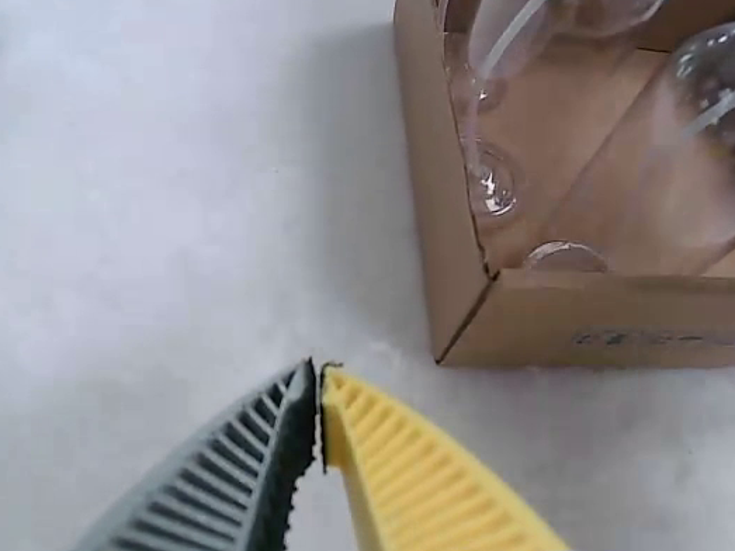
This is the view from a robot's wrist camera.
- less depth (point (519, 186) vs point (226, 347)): point (226, 347)
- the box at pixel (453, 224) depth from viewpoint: 7 inches
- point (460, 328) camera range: 7 inches
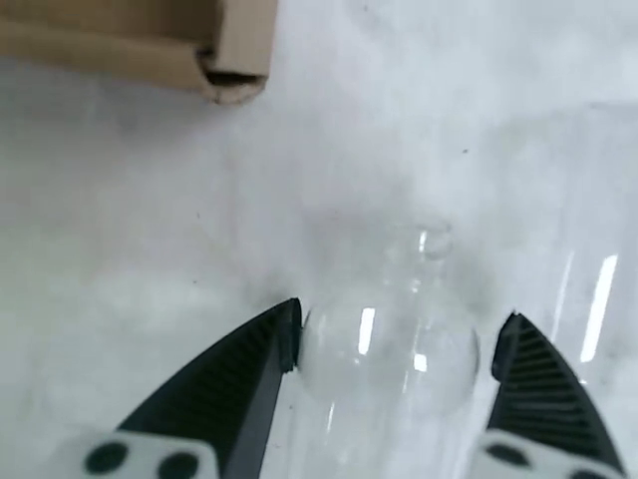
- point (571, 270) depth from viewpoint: 5 inches
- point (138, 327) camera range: 5 inches
